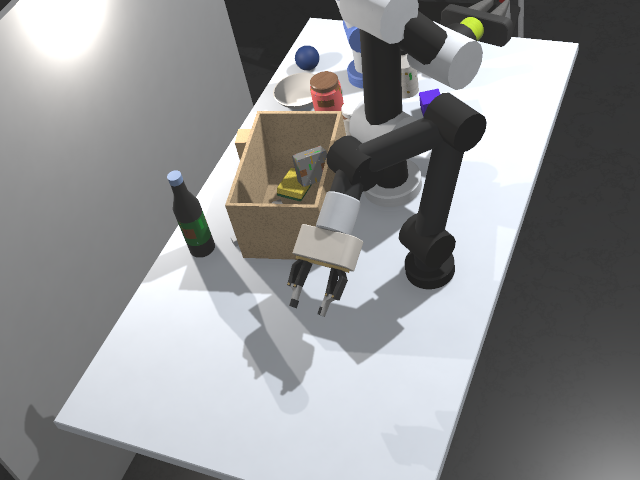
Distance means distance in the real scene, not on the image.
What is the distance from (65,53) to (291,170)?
0.58m

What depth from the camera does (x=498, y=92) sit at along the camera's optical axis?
2.21 m

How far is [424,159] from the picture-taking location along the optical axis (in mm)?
2091

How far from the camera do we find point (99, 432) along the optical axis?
172.9cm

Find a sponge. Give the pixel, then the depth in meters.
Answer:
[292, 187], 2.028 meters

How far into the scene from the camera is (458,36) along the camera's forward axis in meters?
1.76

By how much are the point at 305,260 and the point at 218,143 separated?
3.781ft

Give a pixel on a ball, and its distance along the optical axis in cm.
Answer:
(307, 57), 234.2 cm

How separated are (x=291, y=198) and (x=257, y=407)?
531 millimetres

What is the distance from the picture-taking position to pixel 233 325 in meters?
1.85

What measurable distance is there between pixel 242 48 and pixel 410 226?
7.809 ft

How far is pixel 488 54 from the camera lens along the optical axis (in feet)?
7.59

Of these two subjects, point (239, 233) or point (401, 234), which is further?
point (239, 233)

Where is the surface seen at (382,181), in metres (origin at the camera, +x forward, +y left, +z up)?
(1.987, -0.141, 0.132)

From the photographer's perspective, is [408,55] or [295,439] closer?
[295,439]

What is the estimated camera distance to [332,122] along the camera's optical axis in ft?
6.61

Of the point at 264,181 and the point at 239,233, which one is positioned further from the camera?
the point at 264,181

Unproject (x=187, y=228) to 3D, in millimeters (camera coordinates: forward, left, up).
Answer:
(1924, 289, 25)

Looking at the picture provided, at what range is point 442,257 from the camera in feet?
5.84
